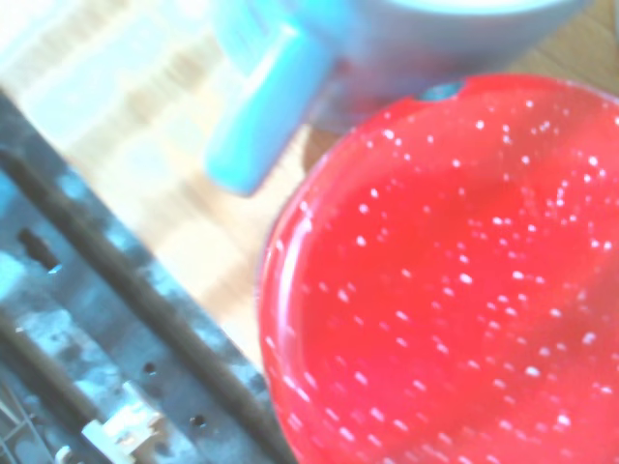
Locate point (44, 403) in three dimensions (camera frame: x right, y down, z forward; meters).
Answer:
(-0.116, 0.071, 0.248)

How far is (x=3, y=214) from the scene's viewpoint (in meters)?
0.23

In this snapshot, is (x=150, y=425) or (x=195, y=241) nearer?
(x=195, y=241)

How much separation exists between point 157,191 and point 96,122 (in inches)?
0.98

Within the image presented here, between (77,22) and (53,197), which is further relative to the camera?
(53,197)

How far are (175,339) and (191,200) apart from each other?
0.10m

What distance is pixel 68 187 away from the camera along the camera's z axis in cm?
24.5

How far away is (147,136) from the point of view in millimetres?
162

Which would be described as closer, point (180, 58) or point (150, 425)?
point (180, 58)

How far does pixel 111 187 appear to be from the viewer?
0.534 ft

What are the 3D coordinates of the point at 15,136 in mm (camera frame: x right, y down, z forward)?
(-125, -41, 243)

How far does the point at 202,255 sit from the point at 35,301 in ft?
0.42

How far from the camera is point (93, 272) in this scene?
0.784ft

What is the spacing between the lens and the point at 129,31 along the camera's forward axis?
0.526ft

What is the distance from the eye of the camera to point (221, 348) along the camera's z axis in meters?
0.26

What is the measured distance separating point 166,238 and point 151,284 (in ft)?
0.31

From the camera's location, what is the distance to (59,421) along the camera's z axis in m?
0.25
